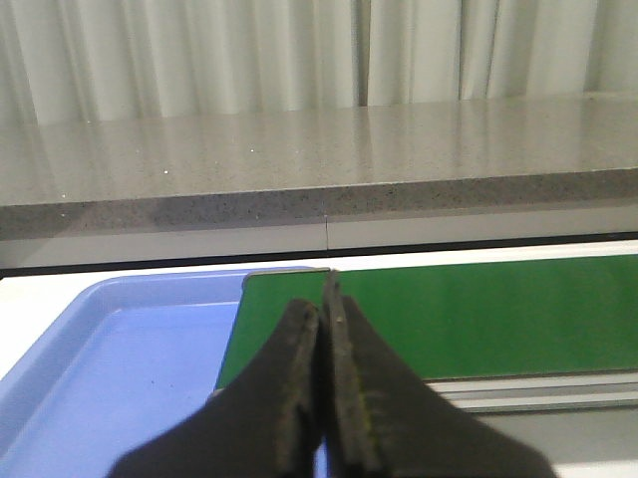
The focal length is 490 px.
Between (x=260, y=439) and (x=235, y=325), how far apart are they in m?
0.324

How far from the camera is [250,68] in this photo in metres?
1.169

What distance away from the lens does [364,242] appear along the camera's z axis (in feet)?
2.059

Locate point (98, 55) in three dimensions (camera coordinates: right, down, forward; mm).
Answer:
(-518, -378, 1151)

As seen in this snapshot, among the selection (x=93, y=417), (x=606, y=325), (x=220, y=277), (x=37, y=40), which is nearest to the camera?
(x=606, y=325)

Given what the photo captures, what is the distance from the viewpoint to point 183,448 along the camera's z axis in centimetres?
6.2

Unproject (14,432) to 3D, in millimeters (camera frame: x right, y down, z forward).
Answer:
(-227, 161, 365)

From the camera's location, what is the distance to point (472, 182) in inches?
23.20

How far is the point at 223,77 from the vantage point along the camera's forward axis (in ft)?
3.858

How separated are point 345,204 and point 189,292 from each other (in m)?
0.210

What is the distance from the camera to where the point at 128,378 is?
42.2 cm

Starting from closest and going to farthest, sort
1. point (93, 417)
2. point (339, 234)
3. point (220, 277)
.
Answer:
1. point (93, 417)
2. point (220, 277)
3. point (339, 234)

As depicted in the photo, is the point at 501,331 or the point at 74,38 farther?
the point at 74,38

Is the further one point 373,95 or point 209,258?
point 373,95

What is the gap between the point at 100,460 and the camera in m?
0.341

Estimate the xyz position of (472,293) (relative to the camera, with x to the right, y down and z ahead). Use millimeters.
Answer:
(121, 61, 389)

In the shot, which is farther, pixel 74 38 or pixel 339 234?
pixel 74 38

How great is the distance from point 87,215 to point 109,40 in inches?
27.63

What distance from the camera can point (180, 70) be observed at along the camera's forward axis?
117.2cm

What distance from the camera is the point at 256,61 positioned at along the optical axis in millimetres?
1162

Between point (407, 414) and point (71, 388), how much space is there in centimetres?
42.8

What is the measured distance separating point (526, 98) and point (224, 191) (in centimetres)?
85.1

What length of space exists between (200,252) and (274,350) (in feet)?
1.838
